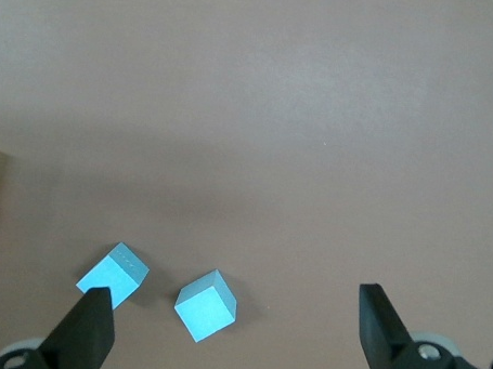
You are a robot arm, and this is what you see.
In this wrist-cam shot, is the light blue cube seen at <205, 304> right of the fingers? no
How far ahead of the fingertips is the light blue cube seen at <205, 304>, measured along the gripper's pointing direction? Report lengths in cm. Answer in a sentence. Projected onto the approach axis, the distance from the fingertips to the light blue cube seen at <205, 304> comes to 37.5 centimeters.
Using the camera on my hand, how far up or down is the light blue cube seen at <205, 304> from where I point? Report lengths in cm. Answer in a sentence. In the gripper frame, the vertical correction needed to align with the light blue cube seen at <205, 304> is 20.8 centimeters down.
